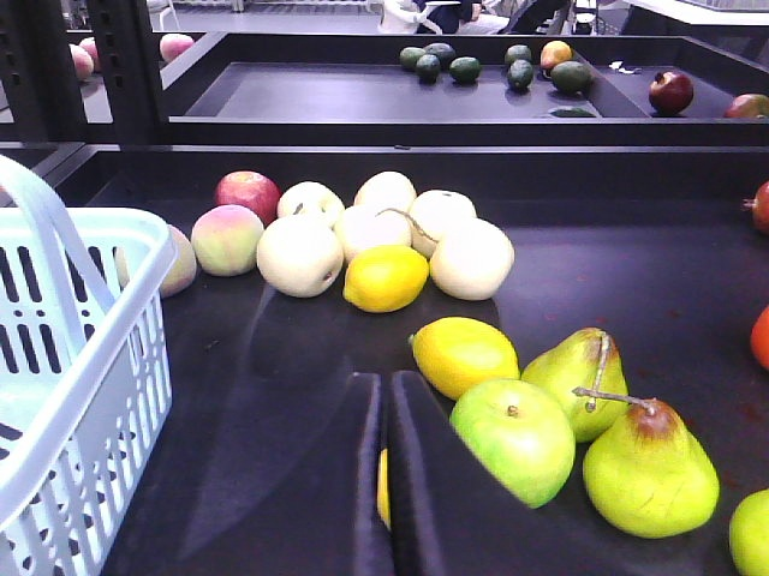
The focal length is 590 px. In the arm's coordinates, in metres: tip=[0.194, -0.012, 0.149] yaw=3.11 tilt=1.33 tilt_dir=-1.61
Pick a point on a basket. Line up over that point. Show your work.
Basket: pixel (84, 363)
Going straight down, the gripper lands: below the image
Offset right in the image ≈ -0.131 m
Offset up in the image ≈ 0.124 m
Image right, in the arm's axes = (cos(yaw), sin(yaw)) = (cos(3.11), sin(3.11)) = (-1.000, 0.032)
Image up, in the arm's axes = (-sin(yaw), cos(yaw)) = (-0.032, -1.000)
Move = offset right * image right + offset up * image up = -0.131 * (-1.000, 0.032) + 0.124 * (-0.032, -1.000) = (0.127, -0.128) m
New position = tip + move = (0.194, -0.012) + (0.127, -0.128) = (0.321, -0.140) m
Length of the move = sqrt(0.127^2 + (-0.128)^2) = 0.180 m
Lined up already (within 0.02 m)? 0.180 >= 0.02, so no
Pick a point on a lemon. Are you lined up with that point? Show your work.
Lemon: pixel (460, 353)
Going straight down, the gripper lands: below the image
Offset right in the image ≈ 0.076 m
Offset up in the image ≈ 0.254 m
Image right, in the arm's axes = (cos(yaw), sin(yaw)) = (cos(3.11), sin(3.11)) = (-1.000, 0.032)
Image up, in the arm's axes = (-sin(yaw), cos(yaw)) = (-0.032, -1.000)
Move = offset right * image right + offset up * image up = 0.076 * (-1.000, 0.032) + 0.254 * (-0.032, -1.000) = (-0.084, -0.252) m
New position = tip + move = (0.194, -0.012) + (-0.084, -0.252) = (0.110, -0.264) m
Length of the move = sqrt((-0.084)^2 + (-0.252)^2) = 0.266 m
Lined up (within 0.02 m)? 0.266 >= 0.02, so no
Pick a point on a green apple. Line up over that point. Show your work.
Green apple: pixel (749, 525)
Going straight down, the gripper lands: below the image
Offset right in the image ≈ 0.224 m
Offset up in the image ≈ 0.113 m
Image right, in the arm's axes = (cos(yaw), sin(yaw)) = (cos(3.11), sin(3.11)) = (-1.000, 0.032)
Image up, in the arm's axes = (-sin(yaw), cos(yaw)) = (-0.032, -1.000)
Move = offset right * image right + offset up * image up = 0.224 * (-1.000, 0.032) + 0.113 * (-0.032, -1.000) = (-0.228, -0.106) m
New position = tip + move = (0.194, -0.012) + (-0.228, -0.106) = (-0.034, -0.118) m
Length of the move = sqrt((-0.228)^2 + (-0.106)^2) = 0.251 m
Lined up already (within 0.02 m)? 0.251 >= 0.02, so no
